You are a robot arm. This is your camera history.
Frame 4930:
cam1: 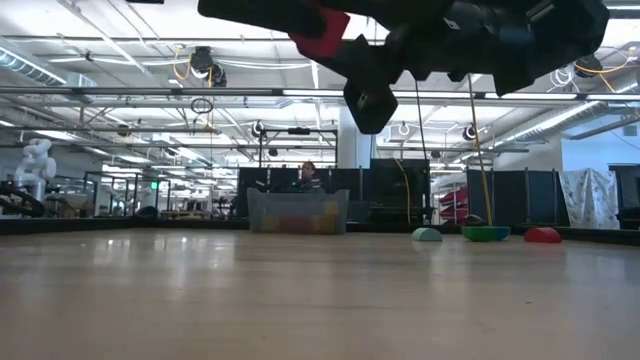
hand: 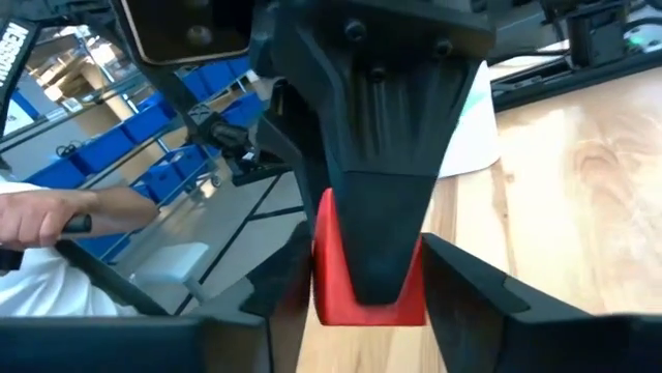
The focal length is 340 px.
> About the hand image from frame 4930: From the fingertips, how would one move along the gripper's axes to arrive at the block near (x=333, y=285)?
1.0 centimetres left, 0.1 centimetres down and 1.9 centimetres back, relative to the hand.
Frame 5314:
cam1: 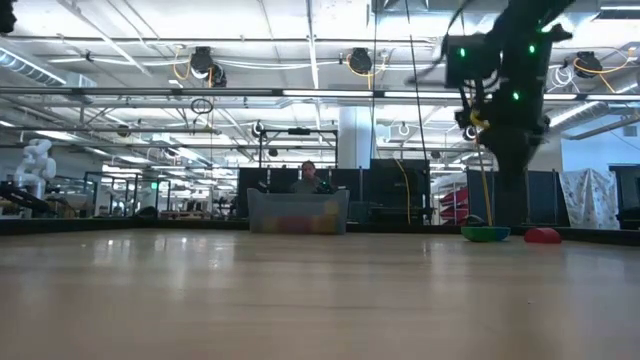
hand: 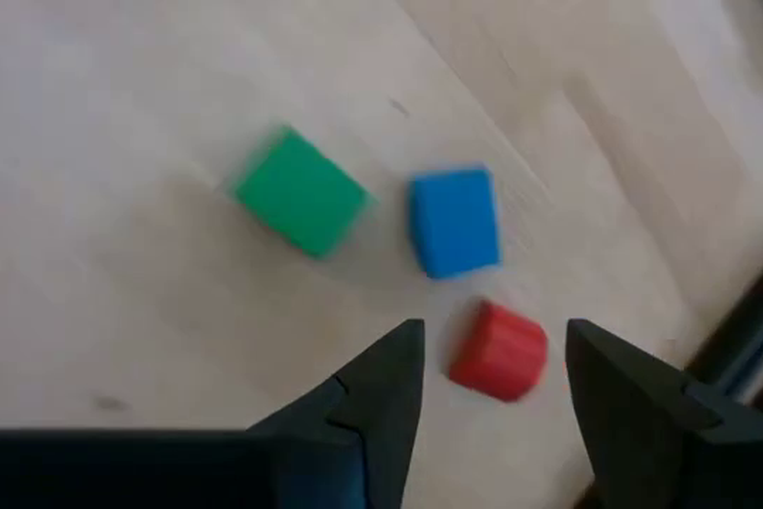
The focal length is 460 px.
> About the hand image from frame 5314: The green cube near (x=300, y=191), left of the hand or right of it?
Should be left.
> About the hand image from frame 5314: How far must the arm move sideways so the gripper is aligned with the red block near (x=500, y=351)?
Probably 0.9 centimetres right.
